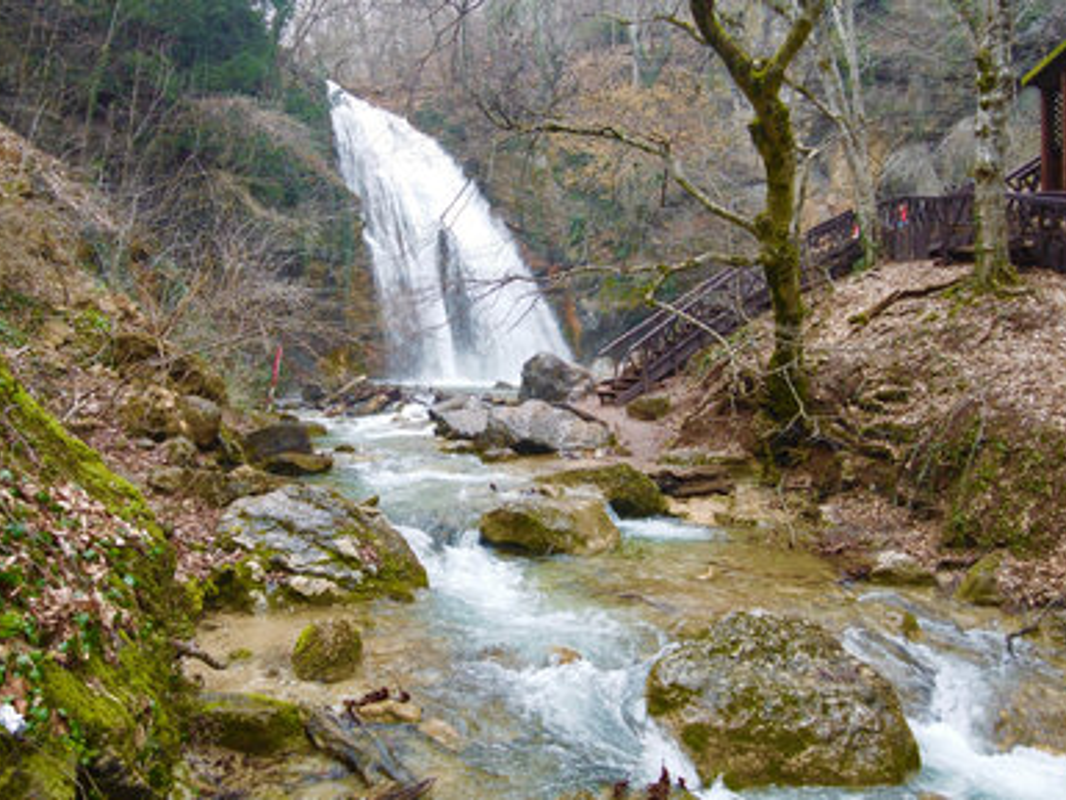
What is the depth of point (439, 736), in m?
4.48
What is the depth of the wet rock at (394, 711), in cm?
455.5
